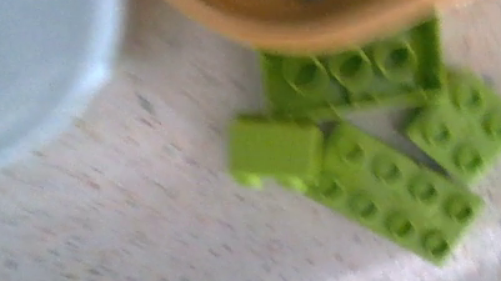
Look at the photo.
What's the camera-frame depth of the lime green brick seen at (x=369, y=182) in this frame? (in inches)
7.1 in
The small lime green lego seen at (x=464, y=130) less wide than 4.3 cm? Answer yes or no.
Yes
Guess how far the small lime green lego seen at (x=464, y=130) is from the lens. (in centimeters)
17.5 cm
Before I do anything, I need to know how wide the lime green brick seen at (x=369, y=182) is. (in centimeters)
3.0 cm
